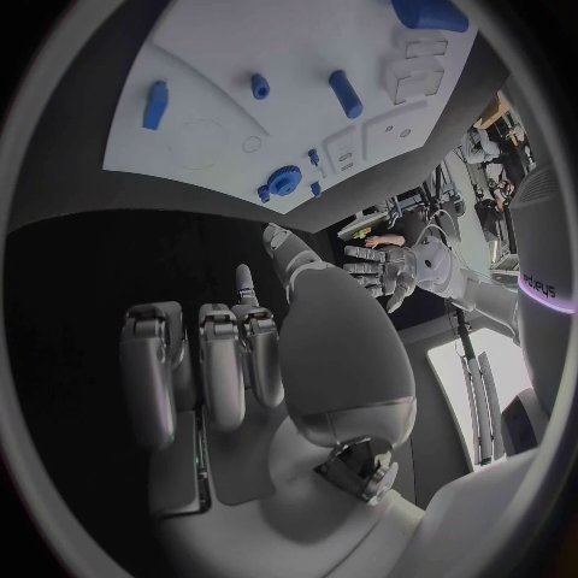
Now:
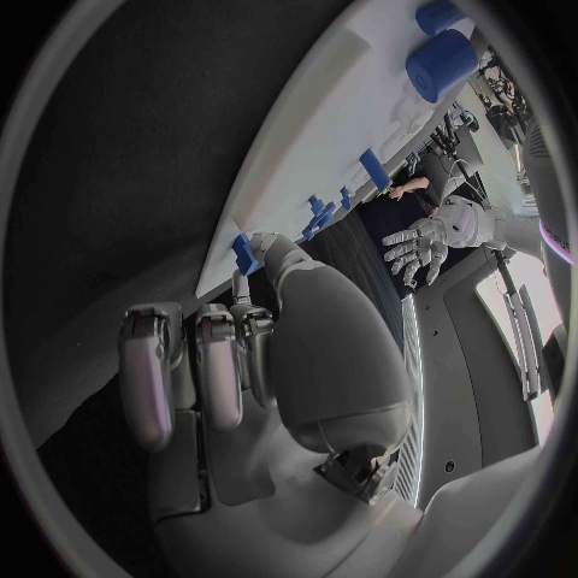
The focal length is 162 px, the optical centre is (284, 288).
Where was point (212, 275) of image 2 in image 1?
[124, 142]
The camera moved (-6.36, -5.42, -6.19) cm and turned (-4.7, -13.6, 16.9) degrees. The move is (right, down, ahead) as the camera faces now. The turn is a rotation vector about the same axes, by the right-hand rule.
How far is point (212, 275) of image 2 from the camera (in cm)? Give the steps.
In image 1: (124, 142)
Lens distortion: too large to triangulate
Depth by eye ≈ 16.2 cm
